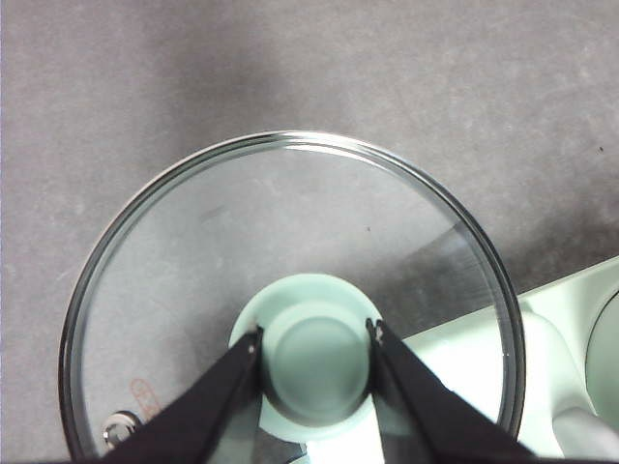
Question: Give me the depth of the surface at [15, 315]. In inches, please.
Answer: 12.5 inches

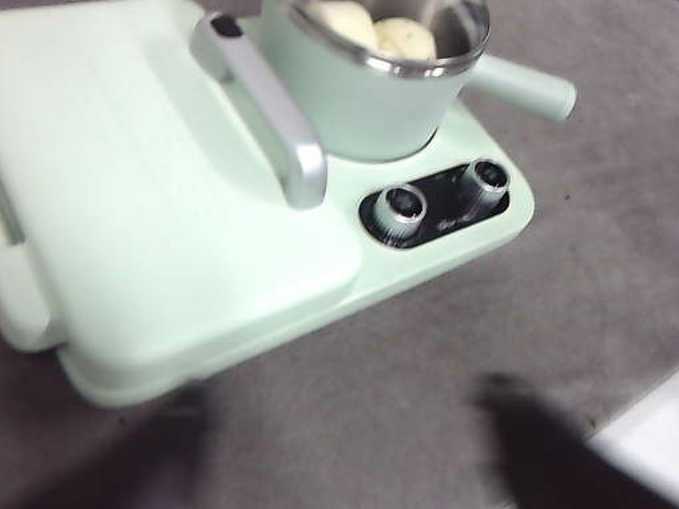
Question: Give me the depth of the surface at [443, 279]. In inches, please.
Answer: 18.5 inches

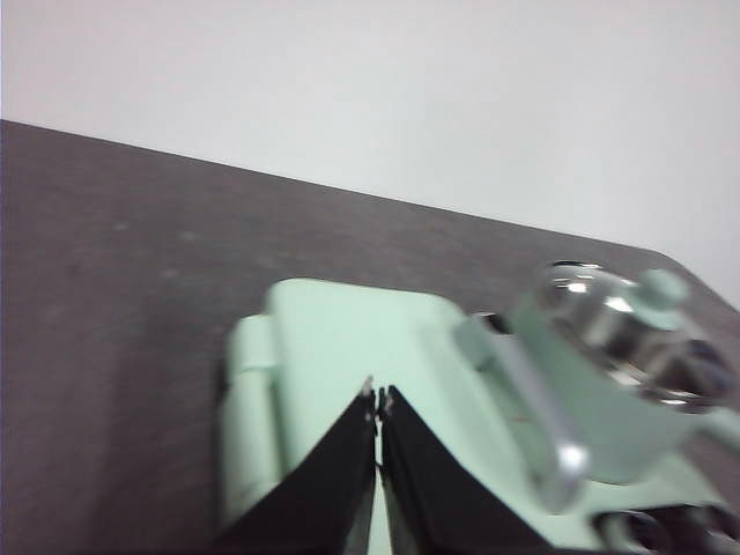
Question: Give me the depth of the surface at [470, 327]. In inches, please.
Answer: 14.9 inches

